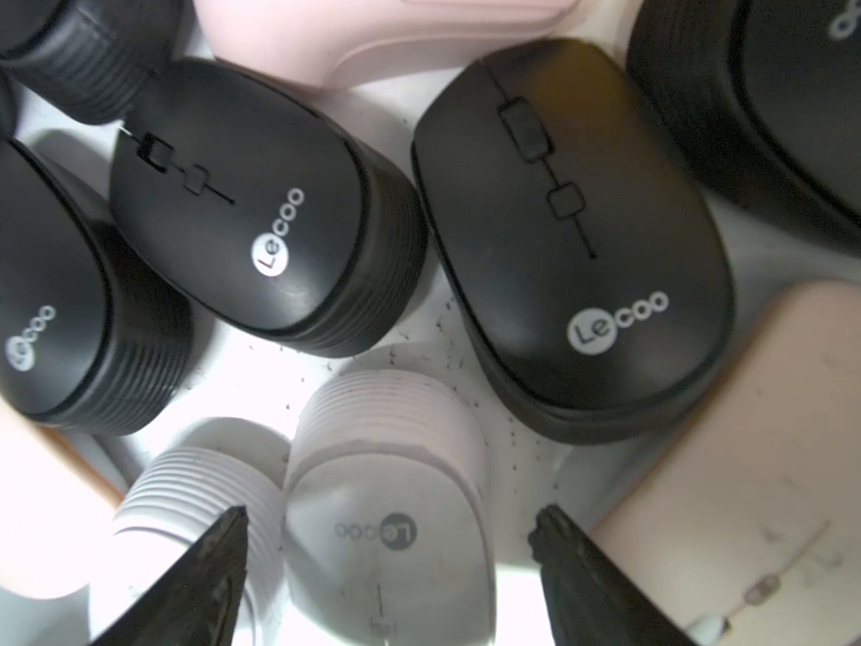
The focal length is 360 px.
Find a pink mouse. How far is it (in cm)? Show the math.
Position in the image: (311, 41)
Endpoints: (208, 42), (519, 42)
Span in the image = 519 − 208 = 311 px
Physical span ≈ 8.5 cm
Depth = focal length × physical span / span in the image = 360 × 8.5 / 311 = 9.8 cm
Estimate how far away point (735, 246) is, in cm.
10.0
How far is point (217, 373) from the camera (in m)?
0.125
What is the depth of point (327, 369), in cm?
11.9
